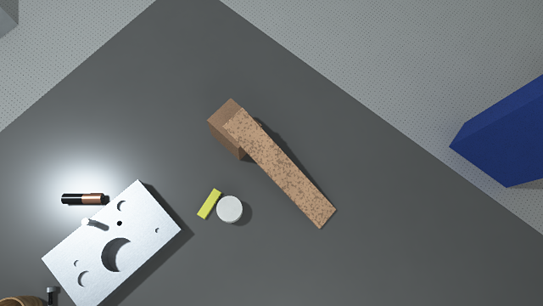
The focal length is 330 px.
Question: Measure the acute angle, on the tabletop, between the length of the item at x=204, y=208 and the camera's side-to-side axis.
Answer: 59 degrees

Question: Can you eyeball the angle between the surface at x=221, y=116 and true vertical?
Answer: 90 degrees

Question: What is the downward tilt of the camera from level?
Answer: 72 degrees

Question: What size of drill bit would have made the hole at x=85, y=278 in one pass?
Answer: 2 cm

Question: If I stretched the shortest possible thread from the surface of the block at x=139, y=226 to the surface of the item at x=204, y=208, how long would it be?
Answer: 3 cm

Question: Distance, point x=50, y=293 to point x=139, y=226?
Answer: 17 cm

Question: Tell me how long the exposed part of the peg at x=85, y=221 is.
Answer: 3 cm

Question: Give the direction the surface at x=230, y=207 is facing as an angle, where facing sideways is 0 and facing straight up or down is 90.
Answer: 90 degrees

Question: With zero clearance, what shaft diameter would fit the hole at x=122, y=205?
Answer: 2 cm

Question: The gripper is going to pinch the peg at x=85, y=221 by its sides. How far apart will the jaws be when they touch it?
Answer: 1 cm

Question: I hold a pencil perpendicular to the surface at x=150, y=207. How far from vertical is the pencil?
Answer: 0 degrees

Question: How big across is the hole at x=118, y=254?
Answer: 5 cm

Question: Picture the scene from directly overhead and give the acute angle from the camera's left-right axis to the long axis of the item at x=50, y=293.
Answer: 80 degrees

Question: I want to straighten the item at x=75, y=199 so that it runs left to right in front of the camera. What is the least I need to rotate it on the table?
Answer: 1 degree

